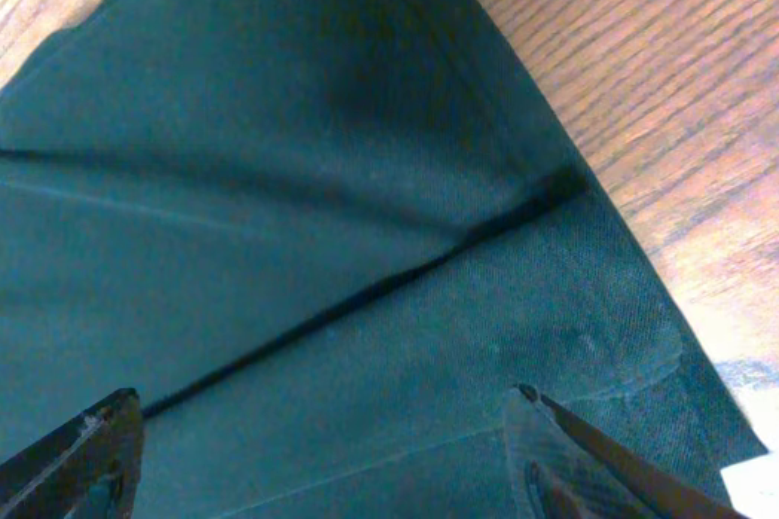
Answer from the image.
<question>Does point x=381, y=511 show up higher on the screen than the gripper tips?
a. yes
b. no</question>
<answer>b</answer>
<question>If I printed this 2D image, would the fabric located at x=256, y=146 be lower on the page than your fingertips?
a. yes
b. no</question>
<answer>b</answer>
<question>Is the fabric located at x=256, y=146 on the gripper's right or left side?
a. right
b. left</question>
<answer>b</answer>
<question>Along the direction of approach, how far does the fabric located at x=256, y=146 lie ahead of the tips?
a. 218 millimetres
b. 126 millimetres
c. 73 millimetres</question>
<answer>b</answer>
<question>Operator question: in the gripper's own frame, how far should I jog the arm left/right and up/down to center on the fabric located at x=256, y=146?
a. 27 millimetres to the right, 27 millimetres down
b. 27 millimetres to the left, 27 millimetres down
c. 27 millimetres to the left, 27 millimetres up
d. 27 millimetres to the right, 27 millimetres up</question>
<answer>c</answer>
